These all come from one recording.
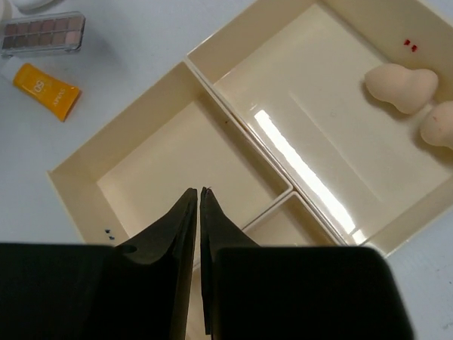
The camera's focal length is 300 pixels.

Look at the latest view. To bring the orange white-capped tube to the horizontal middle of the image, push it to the right.
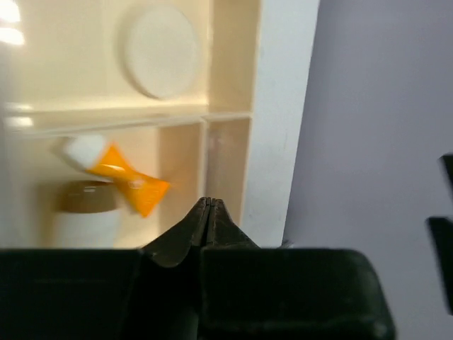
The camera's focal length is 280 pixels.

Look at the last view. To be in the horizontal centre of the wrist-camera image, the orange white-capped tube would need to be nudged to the right.
